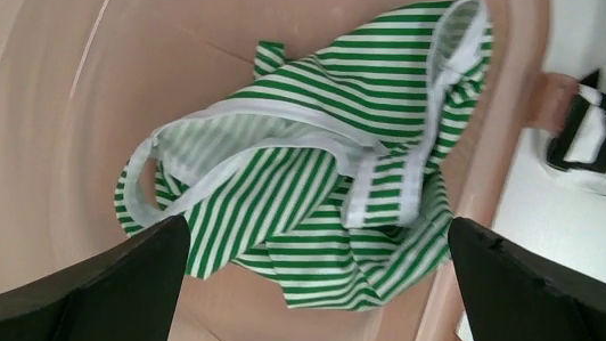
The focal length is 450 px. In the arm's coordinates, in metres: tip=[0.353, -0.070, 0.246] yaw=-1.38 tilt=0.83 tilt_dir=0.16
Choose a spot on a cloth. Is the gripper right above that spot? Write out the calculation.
Cloth: at (305, 181)
Where the gripper would land: (316, 188)
Gap right in the picture ≈ -0.008 m
Gap up in the picture ≈ 0.005 m
Picture right, in the arm's axes = (cos(yaw), sin(yaw)) = (cos(-1.38), sin(-1.38)) = (0.190, -0.982)
Picture up, in the arm's axes = (-sin(yaw), cos(yaw)) = (0.982, 0.190)
Move = gap right × picture right + gap up × picture up = -0.008 × (0.190, -0.982) + 0.005 × (0.982, 0.190) = (0.003, 0.009) m
Target = tip + move = (0.353, -0.070) + (0.003, 0.009) = (0.356, -0.061) m
Distance to move = √(0.003² + 0.009²) = 0.009 m
Lined up (within 0.02 m)? 0.009 < 0.02, so yes
